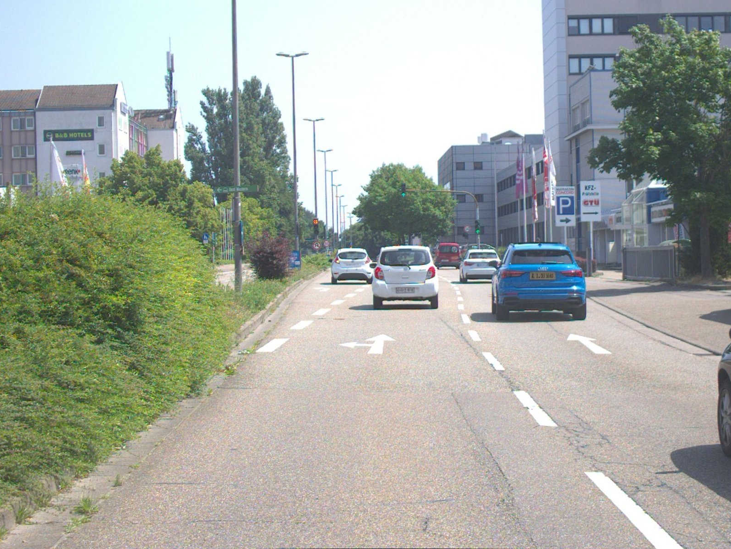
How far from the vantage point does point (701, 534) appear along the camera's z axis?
8.33 meters

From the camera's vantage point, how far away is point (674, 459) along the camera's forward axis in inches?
449

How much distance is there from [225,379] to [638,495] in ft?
23.1

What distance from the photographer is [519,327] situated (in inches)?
1138

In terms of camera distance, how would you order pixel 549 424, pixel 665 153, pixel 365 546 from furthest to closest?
pixel 665 153, pixel 549 424, pixel 365 546

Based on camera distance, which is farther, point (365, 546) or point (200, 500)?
point (200, 500)

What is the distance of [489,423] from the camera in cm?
1349

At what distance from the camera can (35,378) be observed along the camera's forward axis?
9.57 metres

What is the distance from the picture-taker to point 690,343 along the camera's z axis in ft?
79.9

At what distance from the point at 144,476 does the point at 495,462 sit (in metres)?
2.49

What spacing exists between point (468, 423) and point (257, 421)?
1.82m

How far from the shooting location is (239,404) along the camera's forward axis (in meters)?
15.1

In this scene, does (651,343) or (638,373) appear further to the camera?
(651,343)

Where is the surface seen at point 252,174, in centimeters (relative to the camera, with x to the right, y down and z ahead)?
(-266, -234, 3699)

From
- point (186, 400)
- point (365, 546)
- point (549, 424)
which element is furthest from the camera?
point (186, 400)

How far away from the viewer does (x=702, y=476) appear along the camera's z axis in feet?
34.4

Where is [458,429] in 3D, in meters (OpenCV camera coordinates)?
(0.78, 1.29, 13.08)

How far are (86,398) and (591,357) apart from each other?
40.0ft

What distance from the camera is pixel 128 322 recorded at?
1230cm

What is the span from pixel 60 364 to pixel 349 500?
2.07 m

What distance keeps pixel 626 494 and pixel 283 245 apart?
4428 centimetres

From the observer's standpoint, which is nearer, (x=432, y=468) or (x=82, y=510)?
(x=82, y=510)

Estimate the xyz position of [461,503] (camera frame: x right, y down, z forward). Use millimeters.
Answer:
(571, 1351, 9292)
